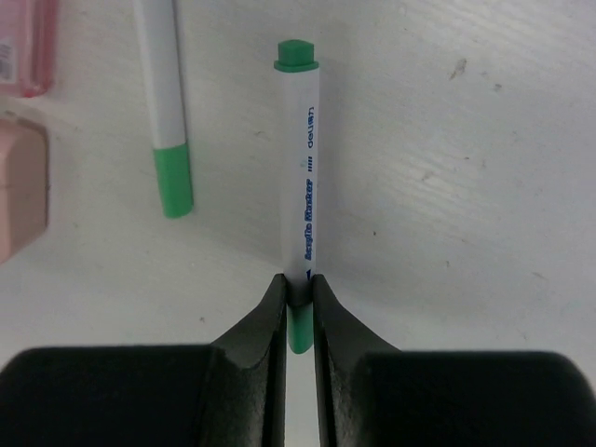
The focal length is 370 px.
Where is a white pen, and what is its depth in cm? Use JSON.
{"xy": [296, 67], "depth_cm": 9.9}
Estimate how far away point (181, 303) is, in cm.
18.7
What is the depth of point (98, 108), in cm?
13.9
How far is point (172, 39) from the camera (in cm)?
12.4
